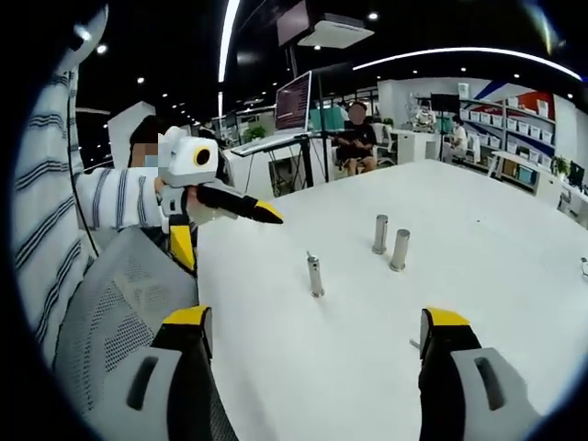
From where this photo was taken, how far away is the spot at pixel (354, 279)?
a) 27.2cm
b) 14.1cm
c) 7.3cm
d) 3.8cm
a
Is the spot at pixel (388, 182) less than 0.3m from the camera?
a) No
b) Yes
a
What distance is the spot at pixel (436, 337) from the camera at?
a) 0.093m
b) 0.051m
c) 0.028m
a
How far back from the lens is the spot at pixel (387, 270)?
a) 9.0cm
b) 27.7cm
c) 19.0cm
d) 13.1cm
b
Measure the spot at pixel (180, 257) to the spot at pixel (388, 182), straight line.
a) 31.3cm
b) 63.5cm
b
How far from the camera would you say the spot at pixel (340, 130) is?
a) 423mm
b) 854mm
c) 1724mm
c
